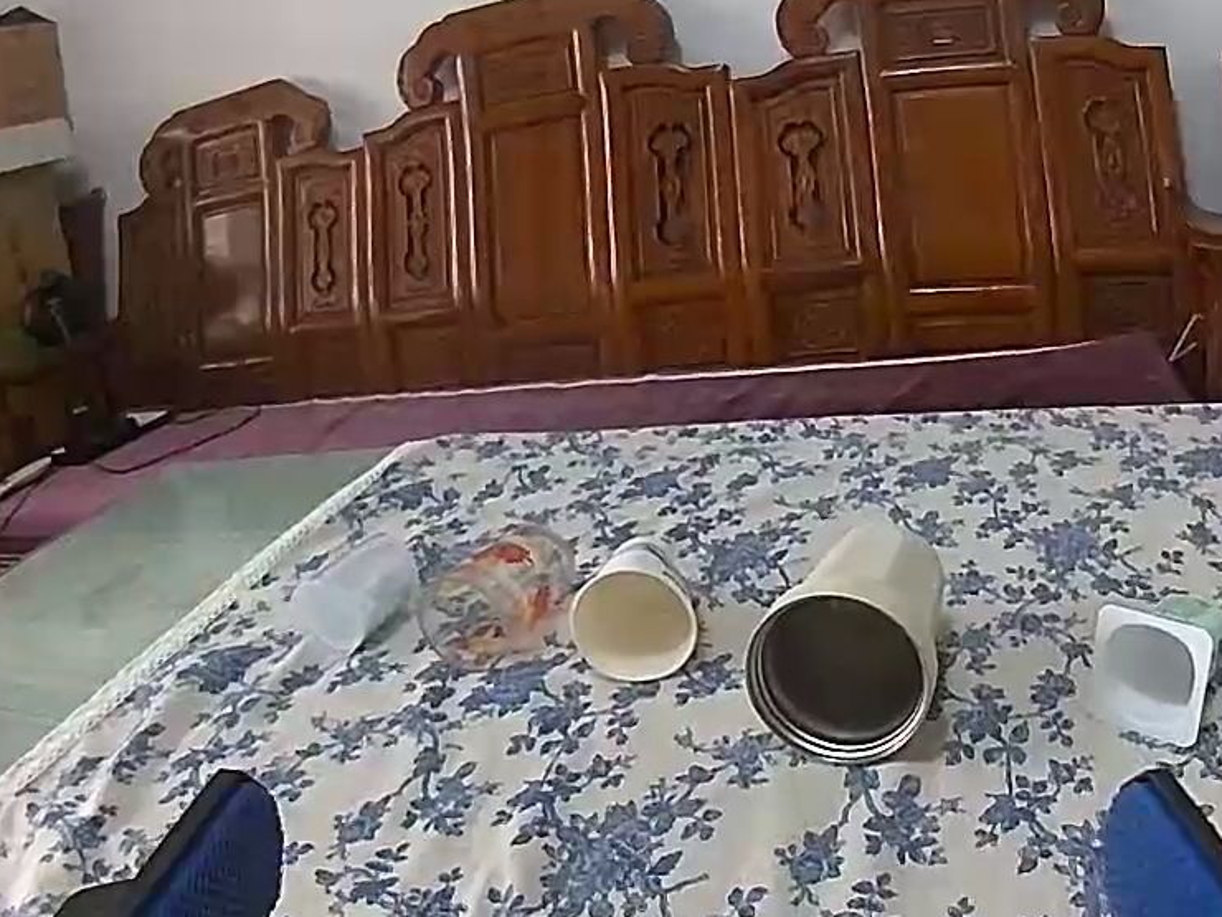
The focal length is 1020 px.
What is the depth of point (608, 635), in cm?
58.6
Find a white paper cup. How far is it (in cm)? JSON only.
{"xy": [629, 622], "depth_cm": 58.4}
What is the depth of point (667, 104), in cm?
159.8
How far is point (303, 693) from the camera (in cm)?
61.9
